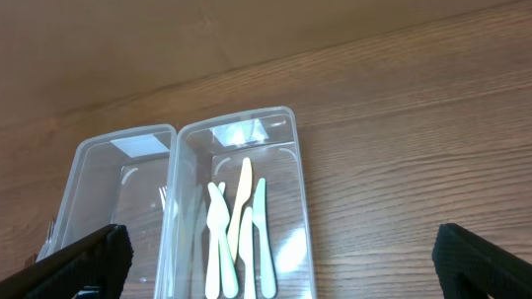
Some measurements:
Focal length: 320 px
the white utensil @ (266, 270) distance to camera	45.1 cm
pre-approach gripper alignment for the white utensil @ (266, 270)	Left: 1.8 cm / down: 31.0 cm
